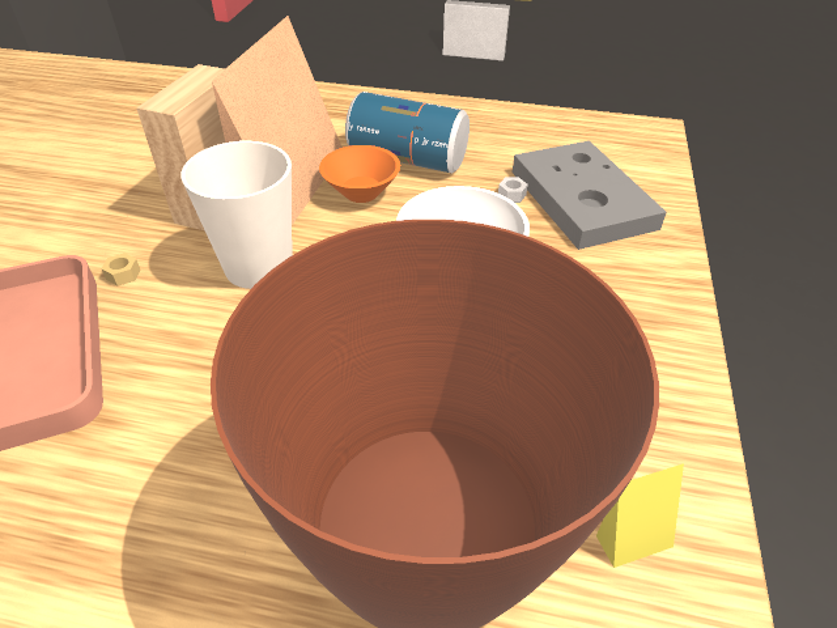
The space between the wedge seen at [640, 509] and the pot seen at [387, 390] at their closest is 2.2 cm.
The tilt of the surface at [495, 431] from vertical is 14°.
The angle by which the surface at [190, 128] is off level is 90°.
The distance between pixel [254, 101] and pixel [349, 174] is 12.8 cm.
